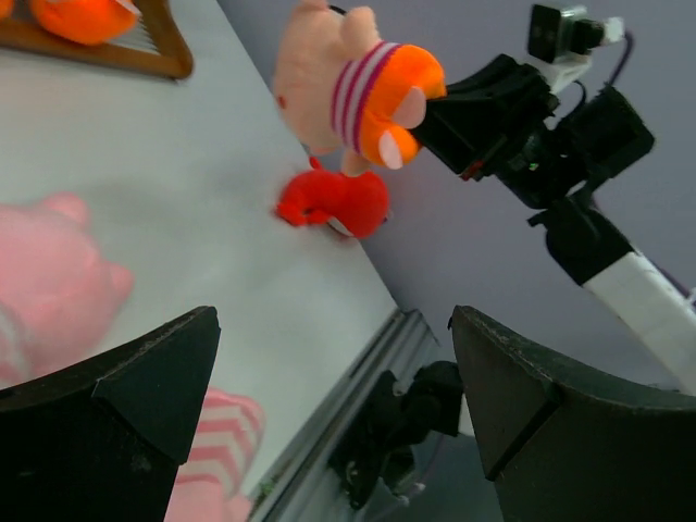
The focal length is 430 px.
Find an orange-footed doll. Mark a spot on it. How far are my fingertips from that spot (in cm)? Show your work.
Where the fingertips would meet: pixel (334, 313), depth ≈ 14.9 cm
Orange-footed doll: pixel (351, 89), depth ≈ 31.1 cm
Forward = object depth − fingertip depth = 31.1 − 14.9 = 16.2 cm
Right of the fingertips ≈ 0.6 cm
Down from the fingertips ≈ -14.6 cm
Total distance = √(forward² + right² + down²) = √(16.2² + 0.6² + (-14.6)²) = 21.8 cm
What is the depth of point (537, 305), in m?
0.74
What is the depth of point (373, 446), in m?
0.54
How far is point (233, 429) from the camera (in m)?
0.33
